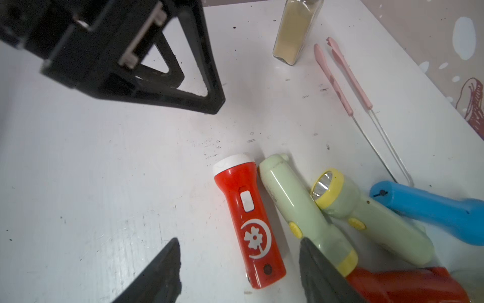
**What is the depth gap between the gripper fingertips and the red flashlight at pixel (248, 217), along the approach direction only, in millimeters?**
57 millimeters

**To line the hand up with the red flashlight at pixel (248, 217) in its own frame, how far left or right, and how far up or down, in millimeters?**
right 7 millimeters; down 40 millimeters

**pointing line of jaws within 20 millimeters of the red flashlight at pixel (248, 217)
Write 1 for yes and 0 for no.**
0

